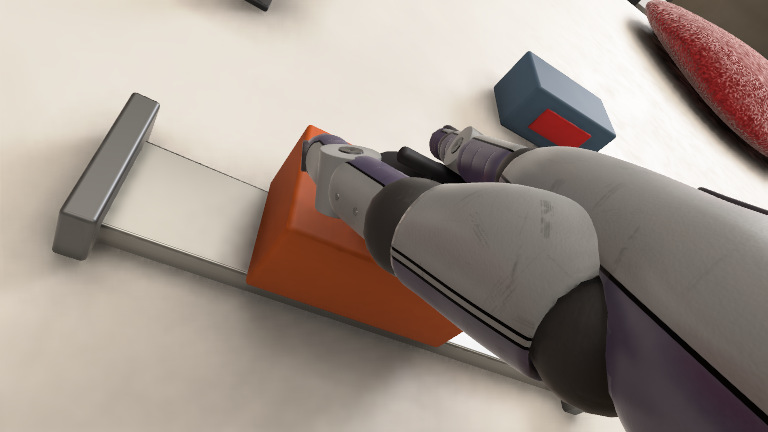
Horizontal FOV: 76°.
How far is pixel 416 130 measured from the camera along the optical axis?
36.9 centimetres

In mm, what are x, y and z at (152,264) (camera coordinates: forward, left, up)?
(202, 94, -20)

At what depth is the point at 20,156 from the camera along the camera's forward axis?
0.197 meters

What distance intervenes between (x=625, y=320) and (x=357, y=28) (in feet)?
1.255

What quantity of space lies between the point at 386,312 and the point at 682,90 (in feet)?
3.401

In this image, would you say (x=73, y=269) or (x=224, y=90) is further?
(x=224, y=90)

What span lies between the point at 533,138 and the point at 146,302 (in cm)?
36.9

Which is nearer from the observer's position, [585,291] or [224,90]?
[585,291]

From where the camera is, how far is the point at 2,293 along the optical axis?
0.551ft

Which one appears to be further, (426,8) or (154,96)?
(426,8)

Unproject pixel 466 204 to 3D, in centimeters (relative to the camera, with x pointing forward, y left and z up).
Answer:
(9.8, -1.6, 0.2)

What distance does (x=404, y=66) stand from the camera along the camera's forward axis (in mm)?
415

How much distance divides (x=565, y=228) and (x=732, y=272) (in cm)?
2.7

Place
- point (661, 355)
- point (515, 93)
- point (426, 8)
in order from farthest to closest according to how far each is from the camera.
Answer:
point (426, 8) > point (515, 93) > point (661, 355)

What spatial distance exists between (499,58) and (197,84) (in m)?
0.371

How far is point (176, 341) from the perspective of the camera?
19.0 centimetres

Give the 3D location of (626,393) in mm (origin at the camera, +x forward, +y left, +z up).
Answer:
(65, -32, -23)

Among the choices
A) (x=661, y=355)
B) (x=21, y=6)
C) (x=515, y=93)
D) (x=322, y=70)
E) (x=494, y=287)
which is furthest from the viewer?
(x=515, y=93)

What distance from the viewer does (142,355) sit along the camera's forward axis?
181 mm

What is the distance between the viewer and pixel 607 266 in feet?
0.251

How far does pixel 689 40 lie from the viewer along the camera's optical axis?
94.6 centimetres

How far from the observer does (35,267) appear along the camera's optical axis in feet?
0.583

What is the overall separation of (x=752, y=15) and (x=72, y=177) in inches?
201.73
